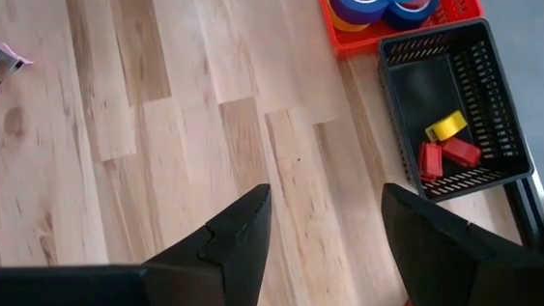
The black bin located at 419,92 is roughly 0.114 meters across.
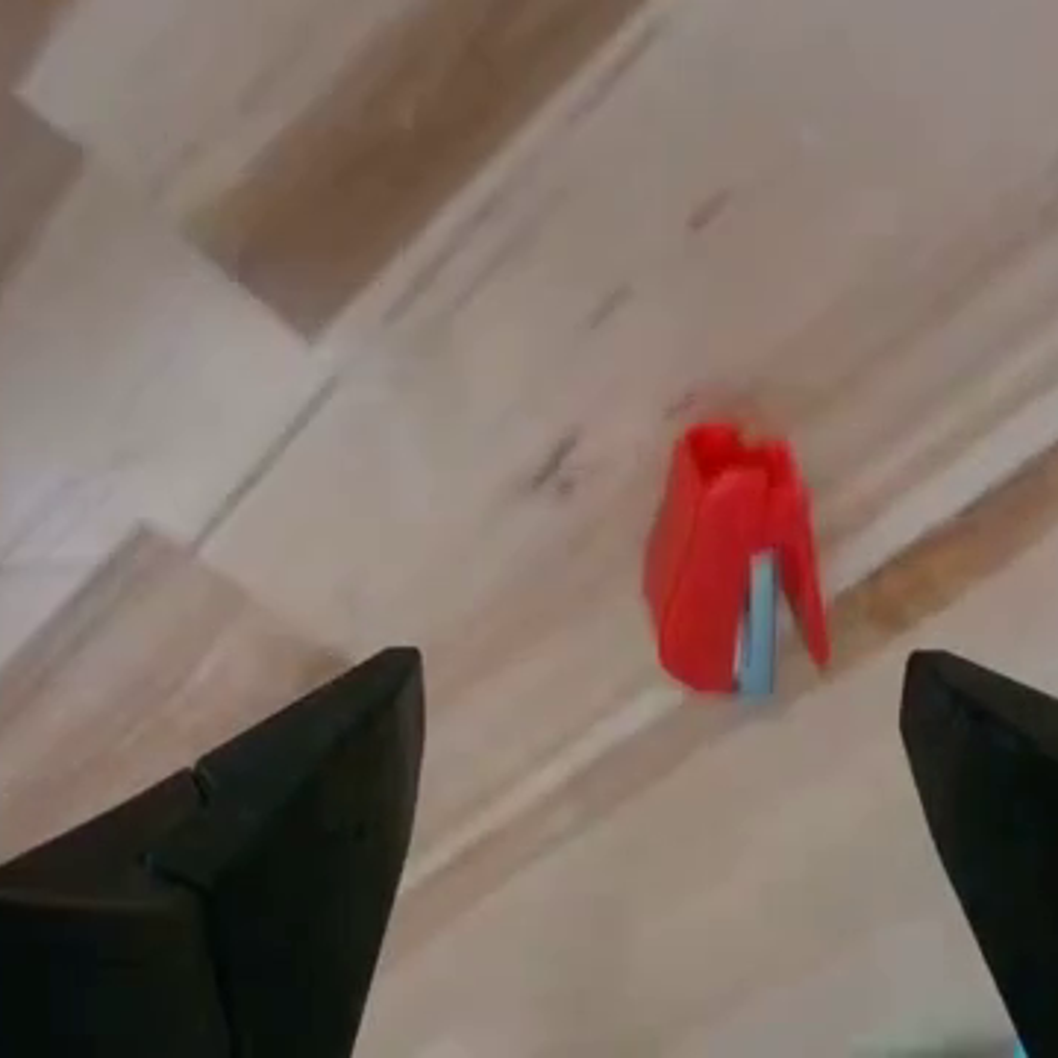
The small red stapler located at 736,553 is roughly 0.026 meters across.
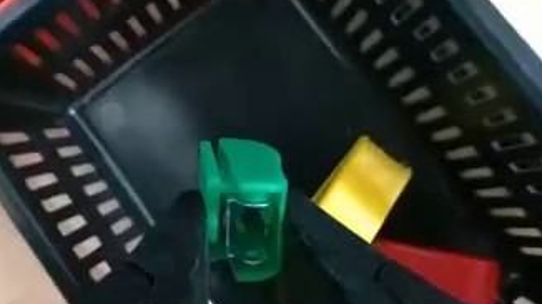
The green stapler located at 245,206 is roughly 0.014 meters across.
